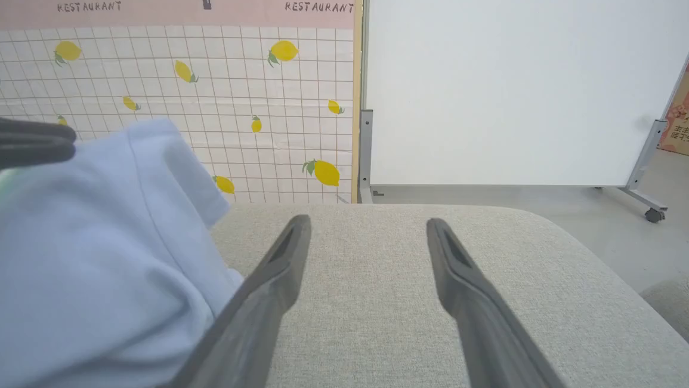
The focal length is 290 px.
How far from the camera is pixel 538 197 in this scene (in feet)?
4.120

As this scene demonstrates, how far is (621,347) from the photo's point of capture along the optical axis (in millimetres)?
240

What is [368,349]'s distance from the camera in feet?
0.781

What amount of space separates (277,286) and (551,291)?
33.6 centimetres

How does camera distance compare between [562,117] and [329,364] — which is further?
[562,117]

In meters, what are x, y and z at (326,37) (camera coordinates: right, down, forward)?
(-0.047, -0.418, 0.789)

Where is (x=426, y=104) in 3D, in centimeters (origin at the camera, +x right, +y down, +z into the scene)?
(29.9, -32.1, 105.0)

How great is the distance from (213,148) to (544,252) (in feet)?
2.962

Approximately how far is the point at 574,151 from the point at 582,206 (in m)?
0.264

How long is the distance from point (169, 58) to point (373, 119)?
2.124 feet

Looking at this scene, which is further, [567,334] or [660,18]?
[660,18]

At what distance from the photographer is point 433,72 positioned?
0.999 m

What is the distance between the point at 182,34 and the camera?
0.789 m

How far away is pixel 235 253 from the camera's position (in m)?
0.345

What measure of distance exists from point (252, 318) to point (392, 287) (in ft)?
0.816

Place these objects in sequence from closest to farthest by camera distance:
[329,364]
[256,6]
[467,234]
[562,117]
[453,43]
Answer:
1. [329,364]
2. [467,234]
3. [256,6]
4. [453,43]
5. [562,117]

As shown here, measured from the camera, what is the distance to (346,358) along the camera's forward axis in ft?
0.759

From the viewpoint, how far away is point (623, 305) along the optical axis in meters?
0.280

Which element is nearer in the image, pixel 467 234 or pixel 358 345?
pixel 358 345

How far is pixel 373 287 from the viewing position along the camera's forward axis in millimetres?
299

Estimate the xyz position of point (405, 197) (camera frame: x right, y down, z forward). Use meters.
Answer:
(0.262, 0.017, 1.229)

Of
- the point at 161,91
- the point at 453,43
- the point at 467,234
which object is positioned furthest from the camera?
the point at 453,43

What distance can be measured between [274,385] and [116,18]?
97.8 centimetres
